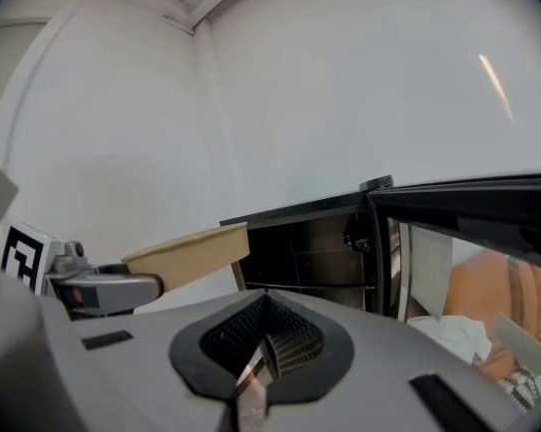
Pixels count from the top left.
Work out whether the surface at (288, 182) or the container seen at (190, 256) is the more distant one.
The surface at (288, 182) is farther.

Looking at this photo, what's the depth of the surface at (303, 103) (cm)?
Depth: 55.6cm.

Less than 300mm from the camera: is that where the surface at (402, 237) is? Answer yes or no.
yes

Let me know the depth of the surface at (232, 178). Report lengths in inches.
I'd estimate 31.1in.

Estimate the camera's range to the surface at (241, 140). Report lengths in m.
I'd say 0.724m.

